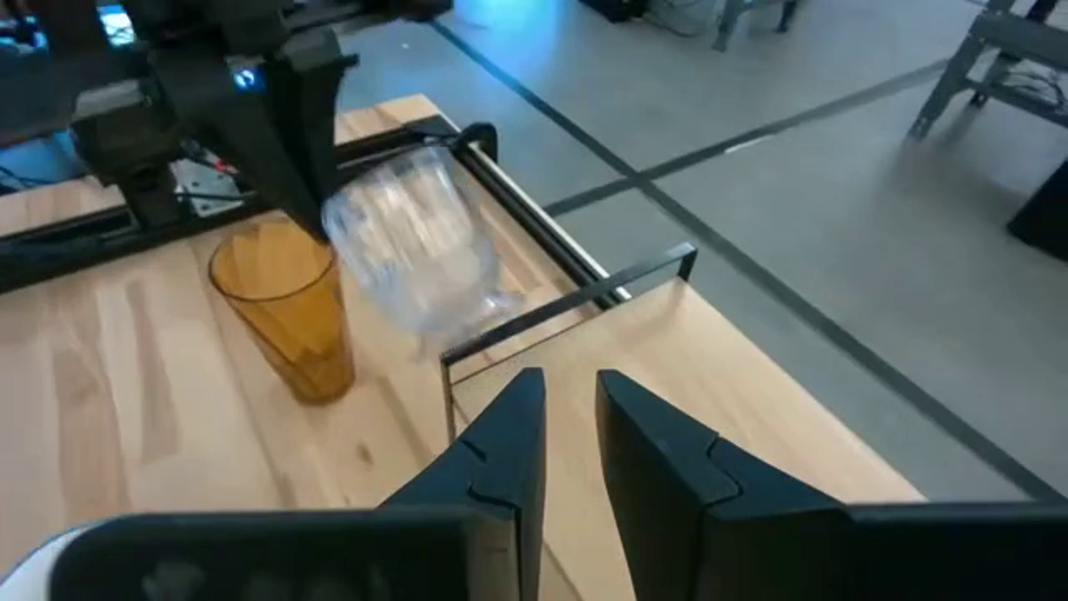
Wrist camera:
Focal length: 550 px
1. i need the depth for the tall amber translucent tumbler
Close to 17.4 inches.
2. Length of the tall amber translucent tumbler (longest side)?
About 6.2 inches.
3. gripper aperture needed for the tall amber translucent tumbler?
About 3.0 inches, judging by the image.
